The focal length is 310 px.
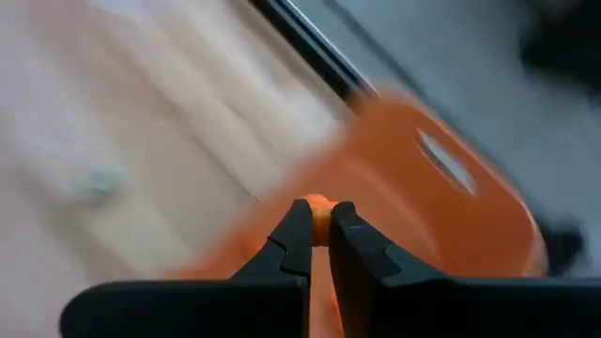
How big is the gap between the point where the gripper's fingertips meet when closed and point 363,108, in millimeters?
116

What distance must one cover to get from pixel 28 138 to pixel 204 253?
0.471 feet

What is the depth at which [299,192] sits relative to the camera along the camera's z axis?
0.766 feet

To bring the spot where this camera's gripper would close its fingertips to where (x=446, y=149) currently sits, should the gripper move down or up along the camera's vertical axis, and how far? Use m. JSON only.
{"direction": "up", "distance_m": 0.030}

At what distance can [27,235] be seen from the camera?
0.607 ft

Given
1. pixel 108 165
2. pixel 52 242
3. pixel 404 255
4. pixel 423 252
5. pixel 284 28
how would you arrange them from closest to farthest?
pixel 404 255 → pixel 52 242 → pixel 108 165 → pixel 423 252 → pixel 284 28

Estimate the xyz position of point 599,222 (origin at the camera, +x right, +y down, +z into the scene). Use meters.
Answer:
(0.965, 0.178, 0.969)

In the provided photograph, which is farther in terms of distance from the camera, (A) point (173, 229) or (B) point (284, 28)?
(B) point (284, 28)

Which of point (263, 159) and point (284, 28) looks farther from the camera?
point (284, 28)

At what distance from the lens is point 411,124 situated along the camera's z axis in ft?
0.682

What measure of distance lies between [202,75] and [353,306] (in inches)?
9.32

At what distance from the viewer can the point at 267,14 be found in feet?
0.985

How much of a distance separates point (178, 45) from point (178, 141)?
0.308 feet

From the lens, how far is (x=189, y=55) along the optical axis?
264 mm

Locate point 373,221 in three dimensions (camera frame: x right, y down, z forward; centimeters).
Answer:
(5.9, 4.3, 24.2)

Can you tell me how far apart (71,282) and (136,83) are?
149 mm

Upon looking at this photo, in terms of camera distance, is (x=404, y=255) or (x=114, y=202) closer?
(x=404, y=255)

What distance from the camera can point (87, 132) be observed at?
21.8cm

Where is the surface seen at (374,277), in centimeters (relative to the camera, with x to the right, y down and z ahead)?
(1.5, 2.2, 6.1)

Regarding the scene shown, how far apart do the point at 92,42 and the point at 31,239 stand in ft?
0.518

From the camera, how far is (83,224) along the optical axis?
195mm

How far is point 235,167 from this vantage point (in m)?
0.236

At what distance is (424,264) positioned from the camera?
0.065 m

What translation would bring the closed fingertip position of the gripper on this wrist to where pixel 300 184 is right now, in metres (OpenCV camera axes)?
(-0.009, -0.005, 0.120)

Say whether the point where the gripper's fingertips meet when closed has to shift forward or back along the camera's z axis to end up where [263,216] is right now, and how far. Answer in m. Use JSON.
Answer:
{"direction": "forward", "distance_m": 0.100}

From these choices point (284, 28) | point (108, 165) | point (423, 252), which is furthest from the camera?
point (284, 28)

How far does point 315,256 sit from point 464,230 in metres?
0.110
